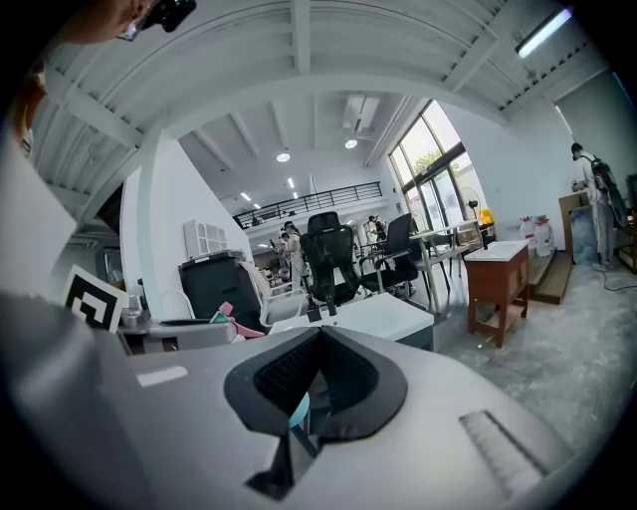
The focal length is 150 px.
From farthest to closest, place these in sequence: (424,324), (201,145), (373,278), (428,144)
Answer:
(201,145), (428,144), (373,278), (424,324)

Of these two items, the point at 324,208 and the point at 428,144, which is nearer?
the point at 428,144

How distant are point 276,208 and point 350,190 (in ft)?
11.138

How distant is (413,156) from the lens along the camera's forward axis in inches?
160.59

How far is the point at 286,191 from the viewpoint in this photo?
6.256m

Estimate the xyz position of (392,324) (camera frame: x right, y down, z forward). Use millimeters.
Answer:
(273, 273, 509)

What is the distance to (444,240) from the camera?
1.764m

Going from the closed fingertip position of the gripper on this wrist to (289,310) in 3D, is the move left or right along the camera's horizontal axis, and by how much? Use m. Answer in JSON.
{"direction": "left", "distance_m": 0.240}

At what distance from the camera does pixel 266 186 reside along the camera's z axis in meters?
6.025

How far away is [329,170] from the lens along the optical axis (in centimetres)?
611.1

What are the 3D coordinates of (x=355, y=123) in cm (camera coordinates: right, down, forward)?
(109.6, -407.6, 380.2)

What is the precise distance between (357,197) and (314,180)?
2.043 meters

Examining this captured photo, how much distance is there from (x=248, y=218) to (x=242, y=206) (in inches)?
24.18

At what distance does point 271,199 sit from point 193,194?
4.155m

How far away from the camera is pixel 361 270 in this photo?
1.634 metres

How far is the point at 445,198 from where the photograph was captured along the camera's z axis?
3.584 m

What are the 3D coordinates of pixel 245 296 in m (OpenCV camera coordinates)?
(-0.634, 0.367, 1.158)

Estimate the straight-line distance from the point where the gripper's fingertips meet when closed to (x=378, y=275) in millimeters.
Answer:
1165

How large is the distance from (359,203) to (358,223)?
91.9 cm

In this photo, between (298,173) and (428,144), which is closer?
(428,144)

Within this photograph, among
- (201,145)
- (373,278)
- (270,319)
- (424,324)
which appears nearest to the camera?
(424,324)

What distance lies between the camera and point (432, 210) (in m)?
4.169

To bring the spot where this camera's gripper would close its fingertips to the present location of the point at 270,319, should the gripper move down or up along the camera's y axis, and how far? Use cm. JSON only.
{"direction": "down", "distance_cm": 45.7}

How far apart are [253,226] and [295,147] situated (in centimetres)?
388.2

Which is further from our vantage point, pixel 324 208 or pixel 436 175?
pixel 324 208

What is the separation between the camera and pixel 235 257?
3.920ft

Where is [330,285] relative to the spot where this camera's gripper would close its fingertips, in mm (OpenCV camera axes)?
(97, 241, 1220)
